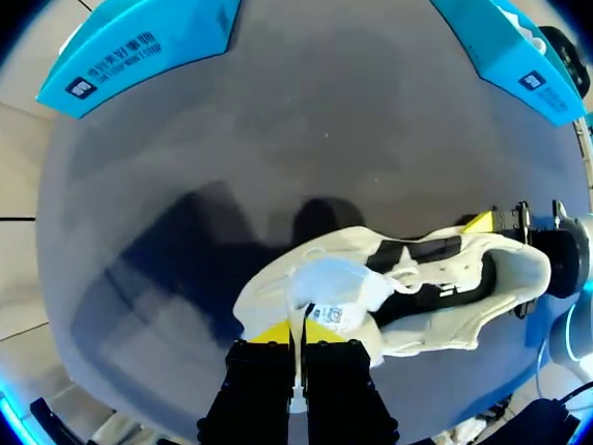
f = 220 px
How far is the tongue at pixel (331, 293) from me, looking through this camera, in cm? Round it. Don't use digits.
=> twelve centimetres
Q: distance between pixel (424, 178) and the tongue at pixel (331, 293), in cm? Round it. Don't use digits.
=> eighteen centimetres
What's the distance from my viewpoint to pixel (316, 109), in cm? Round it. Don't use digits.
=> twenty-two centimetres
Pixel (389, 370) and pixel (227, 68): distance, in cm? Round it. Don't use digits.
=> forty-three centimetres
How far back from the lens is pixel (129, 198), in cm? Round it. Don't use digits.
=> twenty-three centimetres
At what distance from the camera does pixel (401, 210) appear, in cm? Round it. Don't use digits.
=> twenty-one centimetres
